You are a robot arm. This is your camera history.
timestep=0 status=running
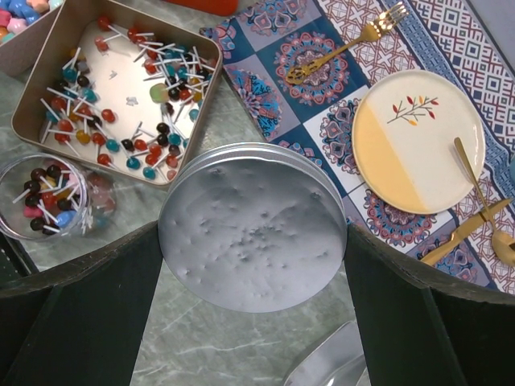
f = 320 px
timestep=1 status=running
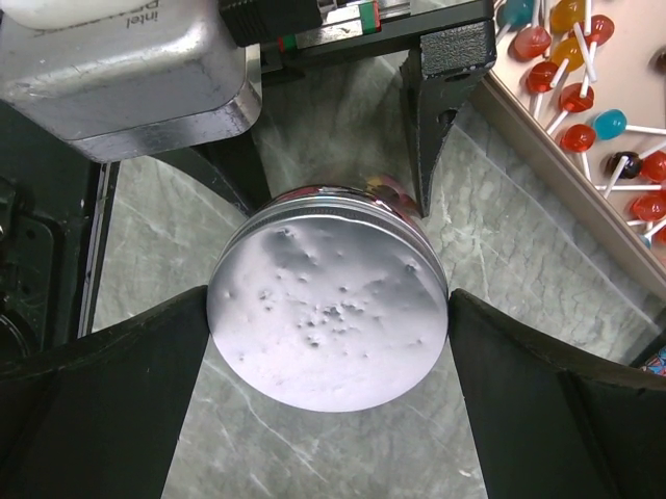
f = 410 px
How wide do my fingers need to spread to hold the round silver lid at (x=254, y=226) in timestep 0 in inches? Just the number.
3
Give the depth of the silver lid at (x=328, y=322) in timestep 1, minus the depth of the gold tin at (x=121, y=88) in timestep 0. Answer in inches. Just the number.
-10
